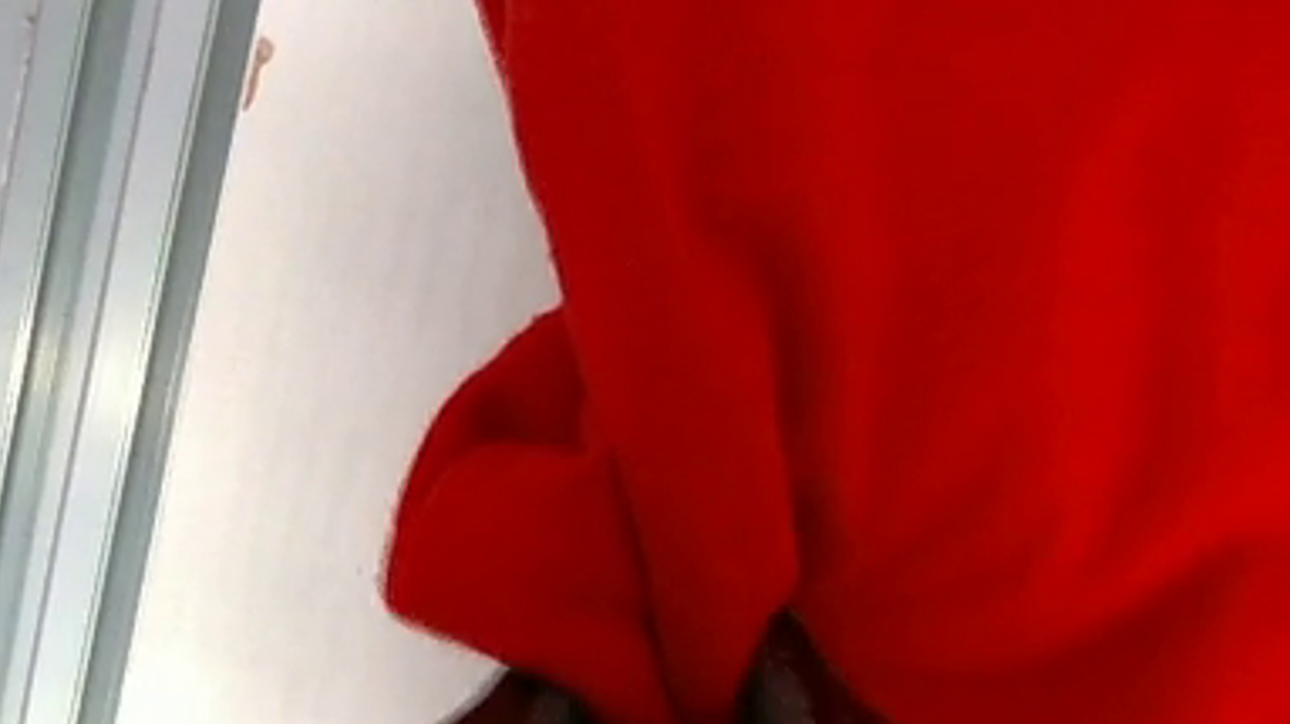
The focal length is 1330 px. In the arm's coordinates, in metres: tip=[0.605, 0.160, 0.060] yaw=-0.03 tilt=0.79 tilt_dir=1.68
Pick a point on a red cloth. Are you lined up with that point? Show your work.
Red cloth: at (1140, 116)
Going straight down, the gripper lands at: (673, 624)
Gap right in the picture ≈ 0.049 m
Gap up in the picture ≈ 0.055 m
Picture right, in the arm's axes = (cos(yaw), sin(yaw)) = (cos(-0.03), sin(-0.03)) = (1.000, -0.030)
Picture up, in the arm's axes = (-sin(yaw), cos(yaw)) = (0.030, 1.000)
Move = gap right * picture right + gap up * picture up = 0.049 * (1.000, -0.030) + 0.055 * (0.030, 1.000) = (0.051, 0.054) m
Target = tip + move = (0.605, 0.160) + (0.051, 0.054) = (0.656, 0.214) m
Distance to move = sqrt(0.051^2 + 0.054^2) = 0.074 m
Lined up (within 0.02 m)? 0.074 >= 0.02, so no
